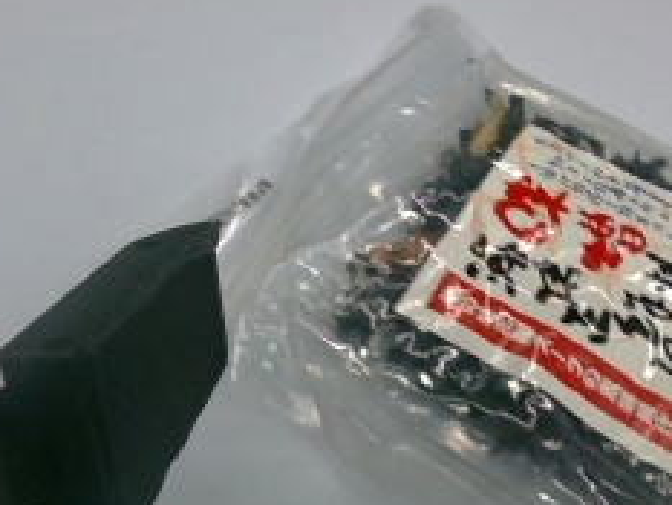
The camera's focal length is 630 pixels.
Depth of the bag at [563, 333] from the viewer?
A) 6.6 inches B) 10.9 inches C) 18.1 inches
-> A) 6.6 inches
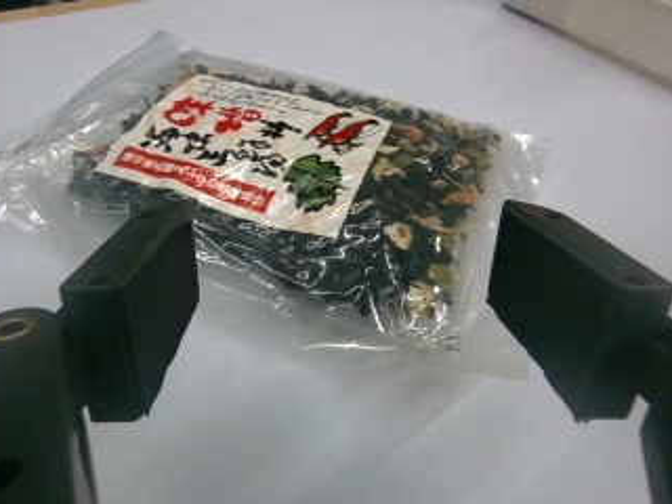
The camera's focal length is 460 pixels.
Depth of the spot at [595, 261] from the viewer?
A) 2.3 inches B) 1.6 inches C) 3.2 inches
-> C) 3.2 inches
